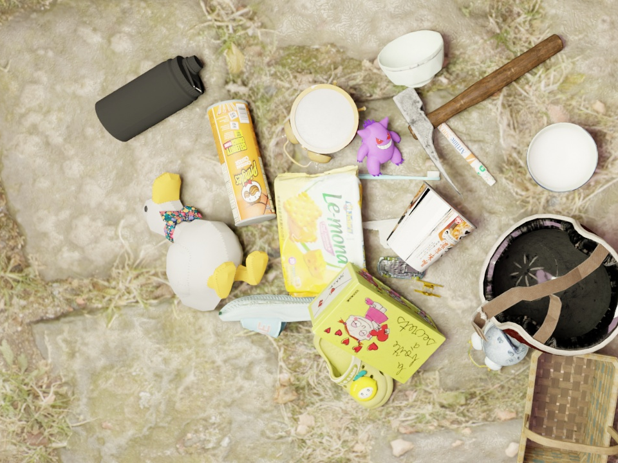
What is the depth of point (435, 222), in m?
0.968
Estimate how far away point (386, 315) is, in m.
0.995
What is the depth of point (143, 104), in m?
1.038
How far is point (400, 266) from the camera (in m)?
1.079
